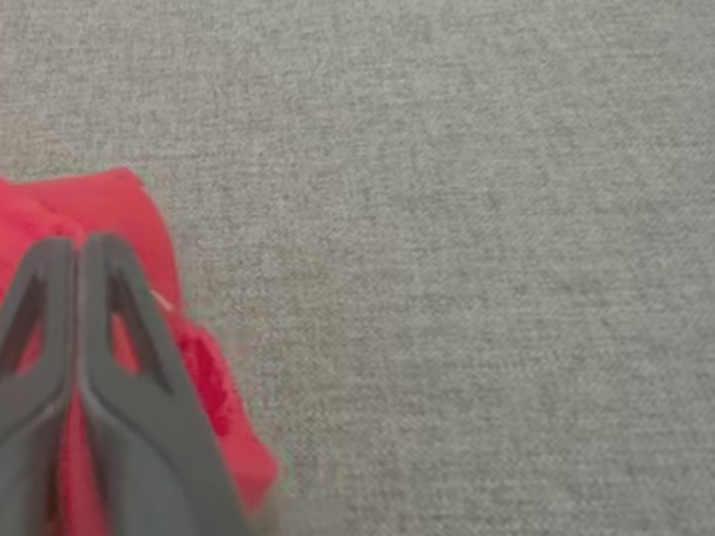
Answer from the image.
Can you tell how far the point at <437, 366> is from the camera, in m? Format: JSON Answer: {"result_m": 0.142}
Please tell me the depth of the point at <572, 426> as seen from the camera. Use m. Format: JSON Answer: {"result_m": 0.138}
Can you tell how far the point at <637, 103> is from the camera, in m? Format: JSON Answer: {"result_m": 0.182}
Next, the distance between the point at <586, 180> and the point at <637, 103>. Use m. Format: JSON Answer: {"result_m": 0.025}
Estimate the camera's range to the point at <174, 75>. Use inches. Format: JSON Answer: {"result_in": 7.2}
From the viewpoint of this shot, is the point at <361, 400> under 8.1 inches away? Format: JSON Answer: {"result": true}
